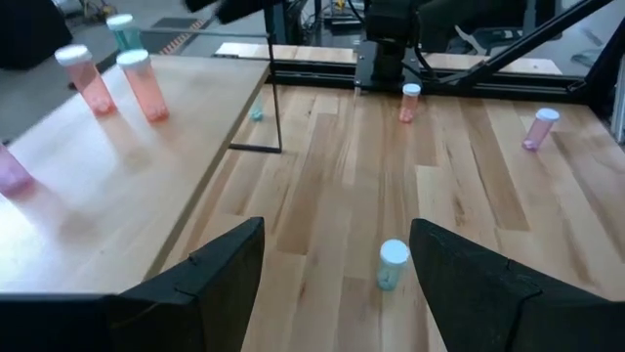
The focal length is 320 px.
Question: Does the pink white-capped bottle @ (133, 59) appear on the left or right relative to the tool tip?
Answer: Left.

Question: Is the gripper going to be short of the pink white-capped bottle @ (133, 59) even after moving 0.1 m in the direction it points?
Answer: Yes.

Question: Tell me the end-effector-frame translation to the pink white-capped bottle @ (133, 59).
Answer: 0.184 m left, 0.060 m up, 0.222 m forward.

